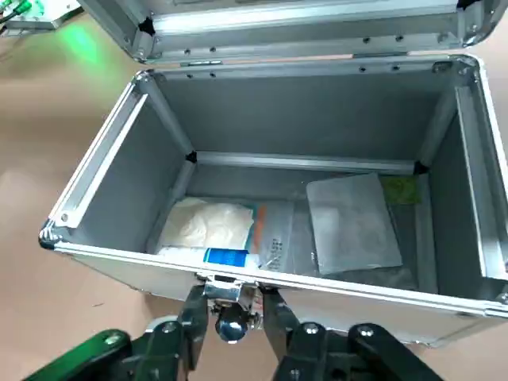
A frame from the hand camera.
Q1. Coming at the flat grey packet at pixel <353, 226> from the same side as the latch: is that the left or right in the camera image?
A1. left

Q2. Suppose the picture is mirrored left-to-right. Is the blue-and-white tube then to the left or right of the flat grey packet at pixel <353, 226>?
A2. right

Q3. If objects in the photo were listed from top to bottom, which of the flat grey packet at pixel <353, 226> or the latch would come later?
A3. the latch

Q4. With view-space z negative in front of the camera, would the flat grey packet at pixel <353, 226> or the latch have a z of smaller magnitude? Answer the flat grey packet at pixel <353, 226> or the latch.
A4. the latch

